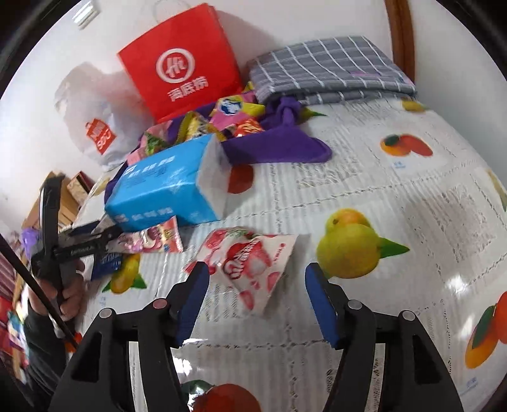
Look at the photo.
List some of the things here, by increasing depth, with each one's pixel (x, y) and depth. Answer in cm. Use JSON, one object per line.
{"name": "red snack packet", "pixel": [239, 258], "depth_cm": 14.1}
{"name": "blue cardboard box", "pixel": [188, 180], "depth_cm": 16.0}
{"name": "pink candy wrapper", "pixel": [165, 237], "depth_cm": 18.5}
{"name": "red snack packet", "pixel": [164, 237], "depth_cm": 18.5}
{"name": "dark blue packet", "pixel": [110, 263], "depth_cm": 19.1}
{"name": "purple cloth", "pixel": [282, 140], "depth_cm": 20.8}
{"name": "yellow snack packet", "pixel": [193, 125], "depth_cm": 21.9}
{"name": "red snack packet", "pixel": [251, 125], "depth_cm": 24.9}
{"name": "pink candy wrapper", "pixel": [152, 141], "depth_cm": 26.5}
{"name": "green snack packet", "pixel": [155, 144], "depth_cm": 26.8}
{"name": "pink candy wrapper", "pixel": [228, 112], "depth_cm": 27.7}
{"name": "purple cloth", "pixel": [110, 186], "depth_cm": 27.9}
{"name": "gray plaid folded cloth", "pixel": [333, 70], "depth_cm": 28.7}

